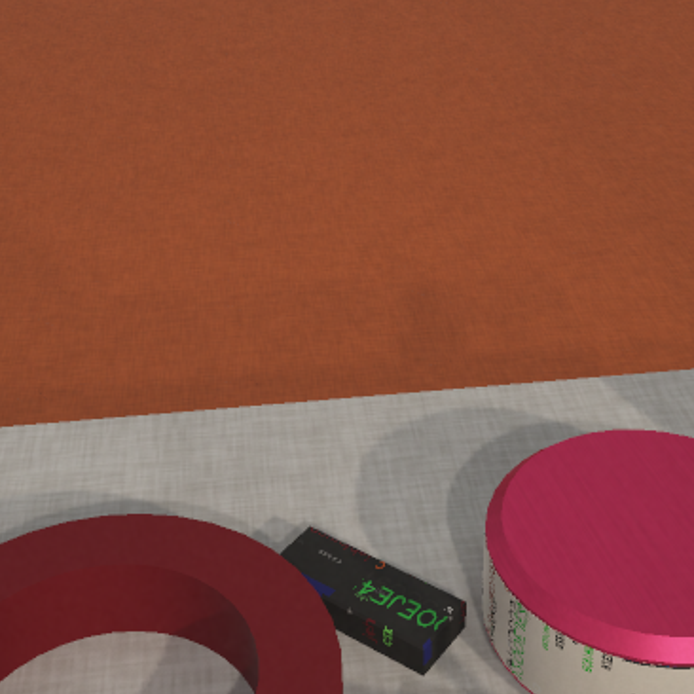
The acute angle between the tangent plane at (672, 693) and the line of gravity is 0°.
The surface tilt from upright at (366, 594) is 90°.
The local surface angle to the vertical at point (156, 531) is 90°.
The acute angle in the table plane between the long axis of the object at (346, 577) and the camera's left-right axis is 36°.
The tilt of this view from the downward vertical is 57°.
